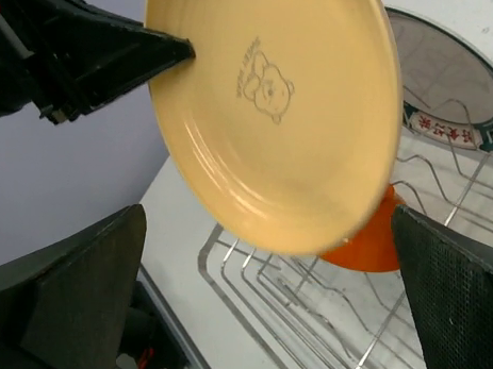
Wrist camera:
Query: How far does the hand have to reach forward to get level with the dish rack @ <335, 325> in cm? Leave out the unit.
Result: 6.2
Query: Measure the sideways offset of the dish rack from the jaws. [cm]
Result: right 7.3
Query: How much farther forward along the gripper's pointing direction is the orange bowl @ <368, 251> than the fingertips in cm? Leave out the unit.
Result: 8.1
Query: Is the orange bowl right of the gripper or left of it?
Result: right
Query: Estimate the straight-line distance from the gripper tips to the plate @ <280, 118>. [cm] Leave out the unit.
Result: 10.0
